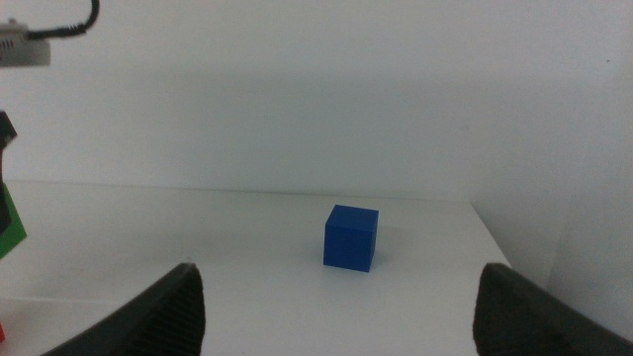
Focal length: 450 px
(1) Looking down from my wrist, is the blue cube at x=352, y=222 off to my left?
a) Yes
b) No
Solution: b
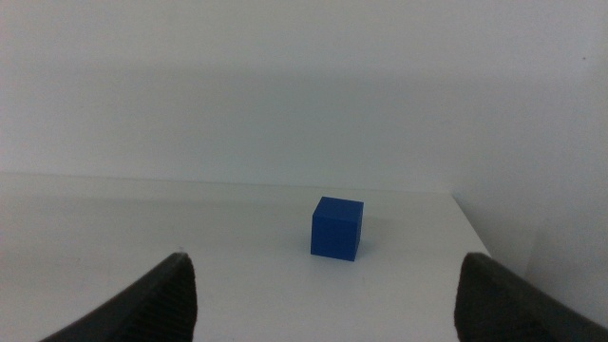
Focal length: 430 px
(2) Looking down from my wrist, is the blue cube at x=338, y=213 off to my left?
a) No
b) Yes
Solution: a
